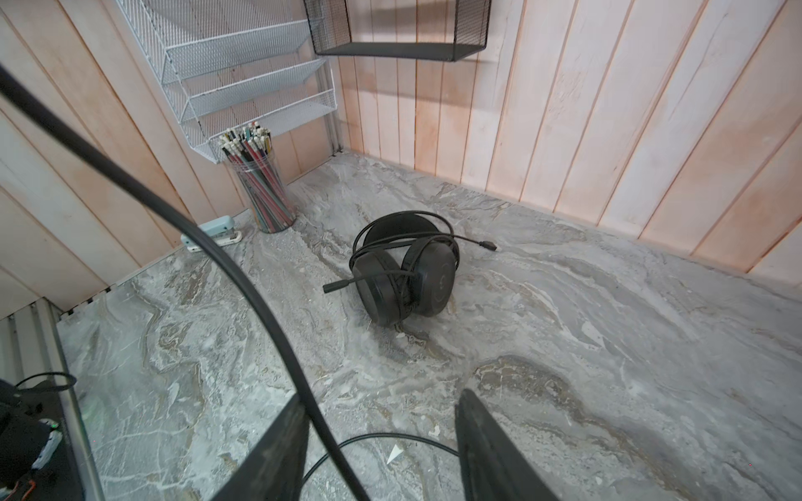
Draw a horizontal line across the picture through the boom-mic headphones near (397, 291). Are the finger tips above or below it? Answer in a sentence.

The finger tips appear below the boom-mic headphones near (397, 291) in the picture.

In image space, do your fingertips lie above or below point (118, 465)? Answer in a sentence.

The fingertips appear above point (118, 465) in the picture.

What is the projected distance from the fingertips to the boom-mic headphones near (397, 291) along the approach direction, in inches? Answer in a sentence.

The approach depth from the fingertips to the boom-mic headphones near (397, 291) is about 8.9 in.

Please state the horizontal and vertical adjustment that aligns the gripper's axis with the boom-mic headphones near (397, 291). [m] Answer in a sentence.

The in-plane displacement from the gripper axis to the boom-mic headphones near (397, 291) amounts to 0.023 m to the right and 0.117 m down.

